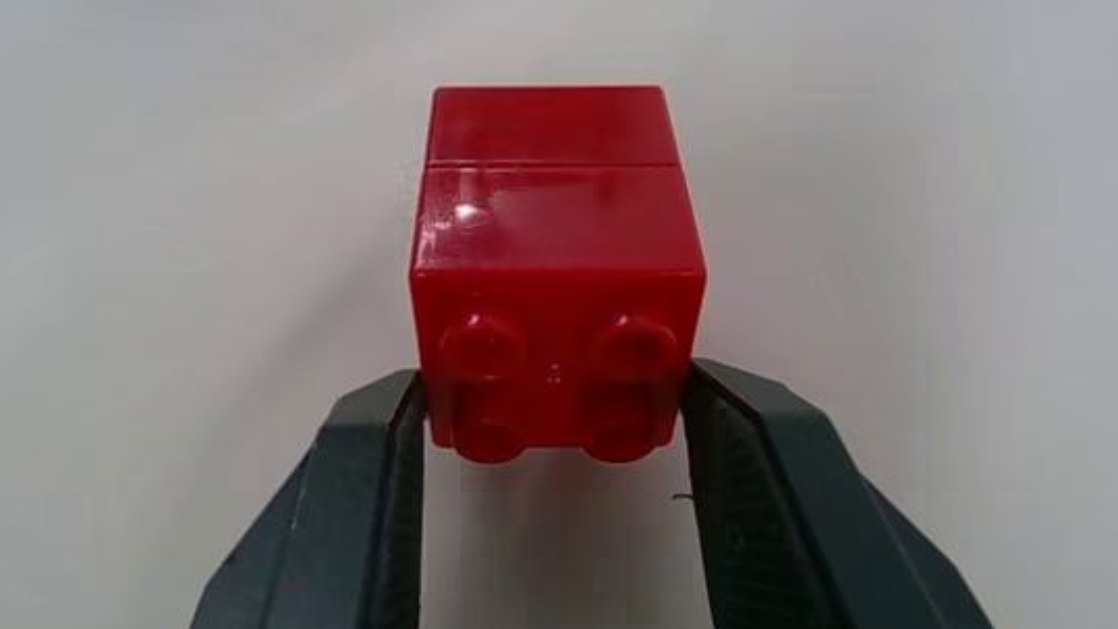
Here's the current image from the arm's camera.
Q: Please, the length of the red cube? Roughly is fine.
A: That's around 5 centimetres.
Q: width of the red cube? Roughly is fine.
A: My estimate is 3 centimetres.
Q: the depth at the red cube? Roughly is fine.
A: Around 9 centimetres.
